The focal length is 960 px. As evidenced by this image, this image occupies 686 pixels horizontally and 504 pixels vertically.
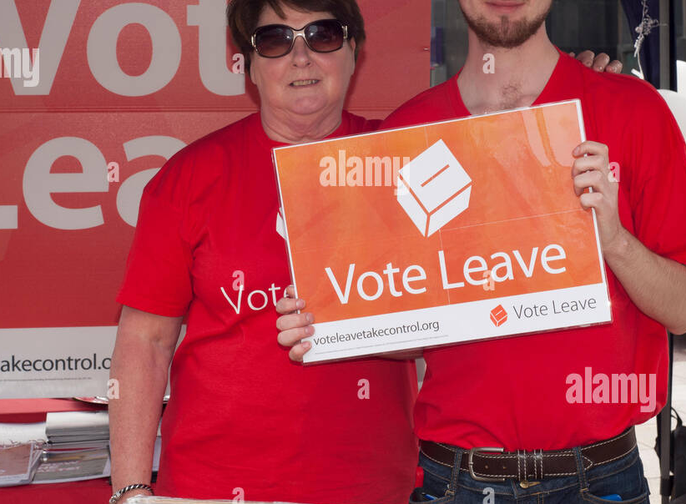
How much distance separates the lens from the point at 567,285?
181cm

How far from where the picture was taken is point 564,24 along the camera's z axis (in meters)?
17.1

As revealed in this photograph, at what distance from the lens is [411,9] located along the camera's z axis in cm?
349

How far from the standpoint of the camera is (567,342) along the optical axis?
1964 mm

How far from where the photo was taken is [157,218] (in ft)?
7.18

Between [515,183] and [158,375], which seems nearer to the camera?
[515,183]

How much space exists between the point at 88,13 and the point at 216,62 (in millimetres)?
485

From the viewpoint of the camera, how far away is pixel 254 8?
7.26 ft

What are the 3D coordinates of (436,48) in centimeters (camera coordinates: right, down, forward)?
(133, -290, 1361)

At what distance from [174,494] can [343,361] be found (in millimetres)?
492

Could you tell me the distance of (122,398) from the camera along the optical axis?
2.22 metres

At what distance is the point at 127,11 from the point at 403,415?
75.9 inches

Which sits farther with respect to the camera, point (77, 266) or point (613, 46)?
point (613, 46)

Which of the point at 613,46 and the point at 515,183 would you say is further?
the point at 613,46

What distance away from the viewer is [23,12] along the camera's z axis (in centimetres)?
341

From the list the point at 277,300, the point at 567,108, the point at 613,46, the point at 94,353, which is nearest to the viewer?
the point at 567,108

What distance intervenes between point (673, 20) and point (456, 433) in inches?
139

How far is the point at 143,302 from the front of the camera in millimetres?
2175

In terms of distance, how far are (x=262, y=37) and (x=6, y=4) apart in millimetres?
1628

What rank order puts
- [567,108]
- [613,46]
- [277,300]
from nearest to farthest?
[567,108] < [277,300] < [613,46]

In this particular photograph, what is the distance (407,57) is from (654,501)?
10.7 feet

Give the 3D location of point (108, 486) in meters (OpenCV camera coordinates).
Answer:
(-0.73, 0.73, 3.04)

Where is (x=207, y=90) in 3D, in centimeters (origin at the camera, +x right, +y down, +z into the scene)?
(-49, -59, 349)
